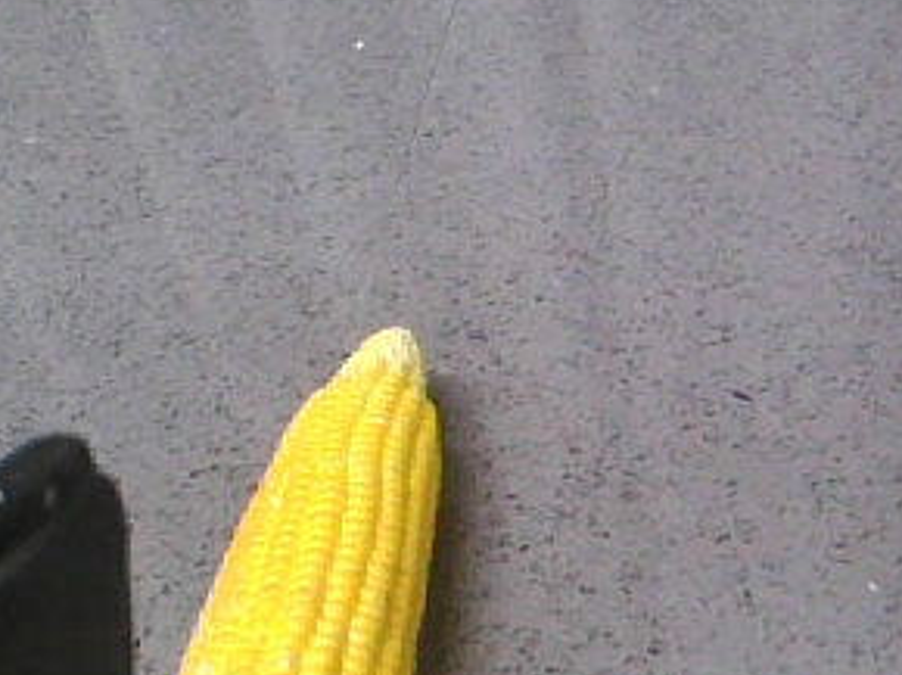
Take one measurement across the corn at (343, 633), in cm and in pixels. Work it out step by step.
Actual size ≈ 4.6 cm
Edges: (210, 600), (415, 652)
Size in pixels = √((415 − 210)² + (652 − 600)²) = 211 px
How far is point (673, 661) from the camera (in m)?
0.363
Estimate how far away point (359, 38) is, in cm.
64.9
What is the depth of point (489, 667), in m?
0.368
